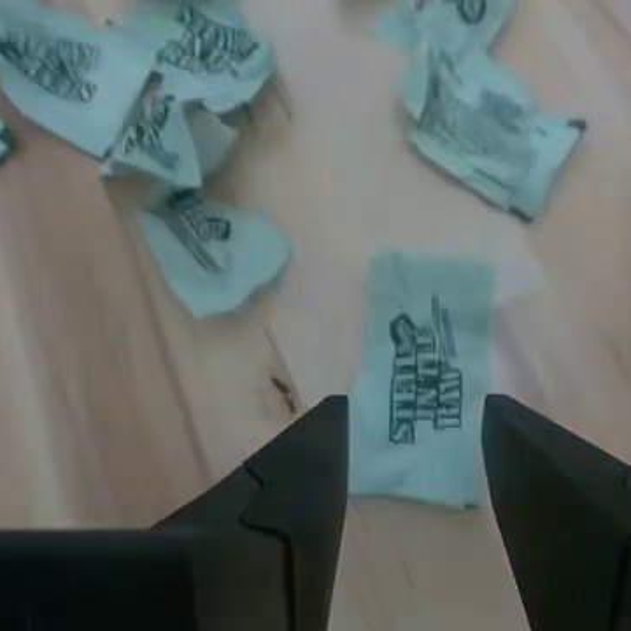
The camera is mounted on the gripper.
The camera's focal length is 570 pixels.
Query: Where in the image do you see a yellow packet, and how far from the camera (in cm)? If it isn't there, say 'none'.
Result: none
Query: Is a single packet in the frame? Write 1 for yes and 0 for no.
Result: 1
